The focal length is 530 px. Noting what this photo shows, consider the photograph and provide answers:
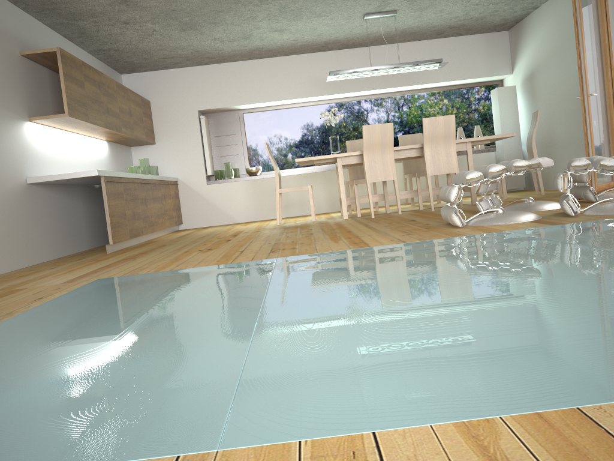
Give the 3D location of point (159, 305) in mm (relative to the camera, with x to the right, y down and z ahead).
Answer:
(-598, 369, 2150)

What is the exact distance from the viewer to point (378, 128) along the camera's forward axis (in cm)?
582

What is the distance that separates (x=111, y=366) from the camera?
1.38m

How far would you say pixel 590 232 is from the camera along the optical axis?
9.24 feet

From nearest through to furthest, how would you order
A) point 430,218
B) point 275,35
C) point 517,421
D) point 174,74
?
point 517,421 < point 430,218 < point 275,35 < point 174,74

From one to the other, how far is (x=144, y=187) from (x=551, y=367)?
232 inches

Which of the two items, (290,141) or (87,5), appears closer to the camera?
(87,5)

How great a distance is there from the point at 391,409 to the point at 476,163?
25.6 ft

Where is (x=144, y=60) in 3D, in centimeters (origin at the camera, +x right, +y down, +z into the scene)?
(-228, -216, 748)

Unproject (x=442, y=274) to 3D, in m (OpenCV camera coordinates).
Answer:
(0.54, 0.24, 2.11)

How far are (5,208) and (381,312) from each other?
3.99 meters

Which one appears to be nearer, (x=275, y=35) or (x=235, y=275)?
(x=235, y=275)

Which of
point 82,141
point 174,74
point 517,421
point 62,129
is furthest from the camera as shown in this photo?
point 174,74

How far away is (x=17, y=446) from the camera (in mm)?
955

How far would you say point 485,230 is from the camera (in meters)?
3.46

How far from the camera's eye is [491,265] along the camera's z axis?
218cm

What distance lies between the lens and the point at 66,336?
1793 millimetres

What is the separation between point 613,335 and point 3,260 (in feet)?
14.8

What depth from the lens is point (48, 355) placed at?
5.15 ft

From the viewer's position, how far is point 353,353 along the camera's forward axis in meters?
1.26

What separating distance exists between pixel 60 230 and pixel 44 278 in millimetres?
1992

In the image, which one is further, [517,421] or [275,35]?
[275,35]

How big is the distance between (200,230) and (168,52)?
8.05ft
